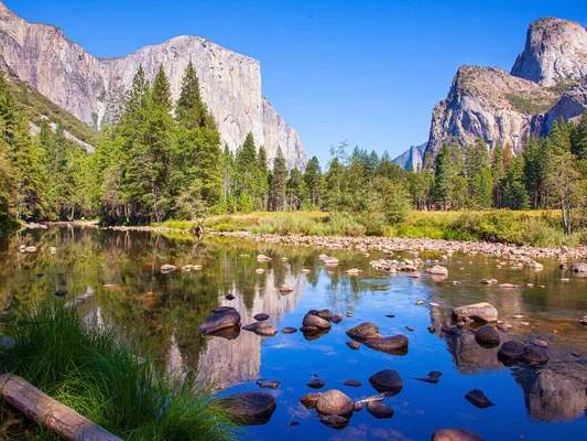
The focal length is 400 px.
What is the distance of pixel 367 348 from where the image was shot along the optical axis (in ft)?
28.0

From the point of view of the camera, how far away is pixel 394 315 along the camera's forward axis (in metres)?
11.0

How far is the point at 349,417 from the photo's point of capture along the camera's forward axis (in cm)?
564

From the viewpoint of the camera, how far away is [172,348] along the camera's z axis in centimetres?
794

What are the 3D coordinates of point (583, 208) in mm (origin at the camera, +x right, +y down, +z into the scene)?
(21115, -842, 30199)

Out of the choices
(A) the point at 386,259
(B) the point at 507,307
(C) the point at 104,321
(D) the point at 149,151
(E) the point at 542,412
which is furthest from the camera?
(D) the point at 149,151

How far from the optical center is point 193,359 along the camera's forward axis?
7.45 meters

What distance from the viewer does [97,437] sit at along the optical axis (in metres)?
3.14

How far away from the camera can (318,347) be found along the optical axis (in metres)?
8.50

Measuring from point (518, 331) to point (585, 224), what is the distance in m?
26.6

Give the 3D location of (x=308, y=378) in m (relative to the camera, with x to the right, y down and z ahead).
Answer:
(0.26, 2.72, 6.95)

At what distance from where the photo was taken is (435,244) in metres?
31.5

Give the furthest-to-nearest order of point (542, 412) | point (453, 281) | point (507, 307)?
point (453, 281) → point (507, 307) → point (542, 412)

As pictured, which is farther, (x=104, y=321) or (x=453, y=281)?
(x=453, y=281)

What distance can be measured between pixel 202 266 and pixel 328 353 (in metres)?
12.1

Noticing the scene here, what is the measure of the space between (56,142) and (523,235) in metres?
80.8

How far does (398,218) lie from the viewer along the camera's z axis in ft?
126

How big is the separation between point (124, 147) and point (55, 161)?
26.4m

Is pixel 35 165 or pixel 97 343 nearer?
pixel 97 343

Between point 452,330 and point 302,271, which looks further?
point 302,271

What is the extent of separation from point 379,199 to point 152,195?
29.2 m

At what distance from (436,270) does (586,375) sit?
10541 millimetres

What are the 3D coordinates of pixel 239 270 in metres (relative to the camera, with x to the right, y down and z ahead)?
(-2.44, 2.27, 18.16)
